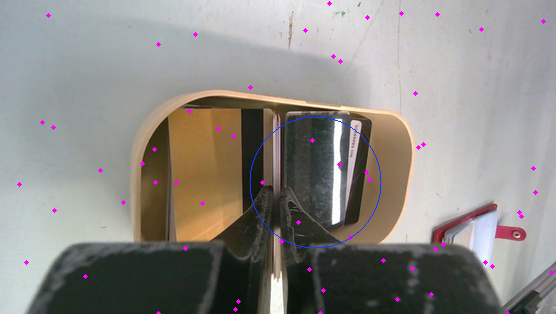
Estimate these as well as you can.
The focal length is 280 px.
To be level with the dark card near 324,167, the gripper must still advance 2.5 centimetres.
